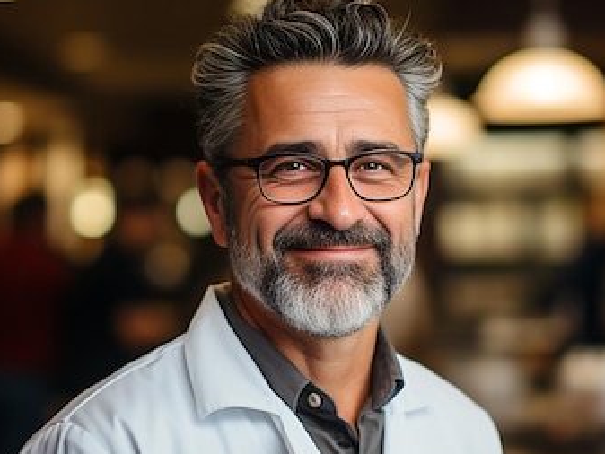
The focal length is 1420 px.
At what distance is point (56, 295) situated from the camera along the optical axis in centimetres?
712

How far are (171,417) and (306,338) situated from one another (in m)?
0.25

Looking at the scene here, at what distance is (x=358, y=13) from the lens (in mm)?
2017

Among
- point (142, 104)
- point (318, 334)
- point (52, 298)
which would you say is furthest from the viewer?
point (142, 104)

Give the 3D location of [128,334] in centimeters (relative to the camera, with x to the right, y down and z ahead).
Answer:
(-82, 51, 672)

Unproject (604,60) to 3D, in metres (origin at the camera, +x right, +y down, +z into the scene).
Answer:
(2.24, -1.24, 10.56)

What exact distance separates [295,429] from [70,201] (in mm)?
19350

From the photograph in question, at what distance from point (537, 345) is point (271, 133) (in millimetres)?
6810

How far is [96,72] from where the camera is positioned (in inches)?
637

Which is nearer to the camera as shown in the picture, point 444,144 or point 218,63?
point 218,63

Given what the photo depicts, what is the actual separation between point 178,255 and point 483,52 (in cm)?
1347

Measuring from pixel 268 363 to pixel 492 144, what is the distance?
1137 centimetres

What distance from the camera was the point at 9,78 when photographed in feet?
46.4

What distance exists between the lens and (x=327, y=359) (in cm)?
205

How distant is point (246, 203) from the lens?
1.99 meters

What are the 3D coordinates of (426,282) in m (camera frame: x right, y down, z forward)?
(0.89, 0.40, 10.15)

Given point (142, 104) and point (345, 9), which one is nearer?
point (345, 9)

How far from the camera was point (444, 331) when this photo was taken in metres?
11.0

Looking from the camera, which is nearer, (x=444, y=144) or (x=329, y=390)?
(x=329, y=390)

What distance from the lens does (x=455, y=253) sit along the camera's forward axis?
12.8 metres

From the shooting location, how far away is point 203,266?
19737mm

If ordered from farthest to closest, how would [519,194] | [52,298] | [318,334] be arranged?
[519,194] → [52,298] → [318,334]

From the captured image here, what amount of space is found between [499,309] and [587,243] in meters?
3.33
